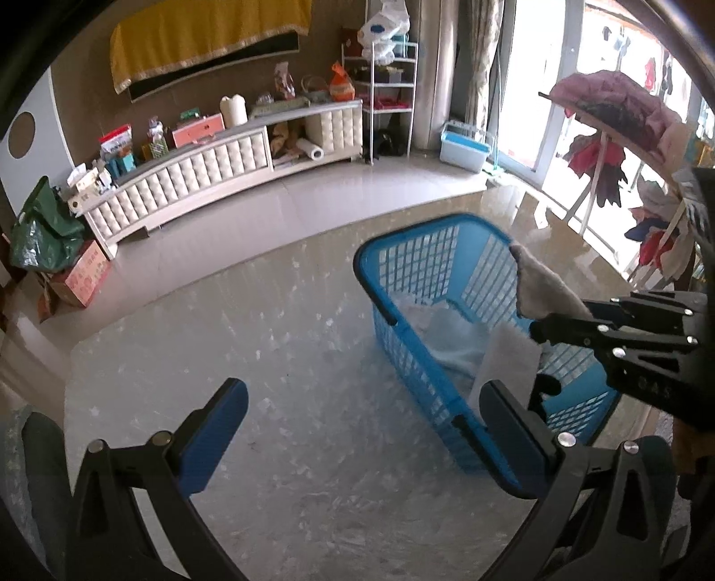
what's the real distance point [266, 445] to point [435, 233]
30.1cm
what's the real distance point [330, 498] to point [211, 111]
163.8cm
what's the real distance point [325, 281] to point [320, 177]
129.2cm
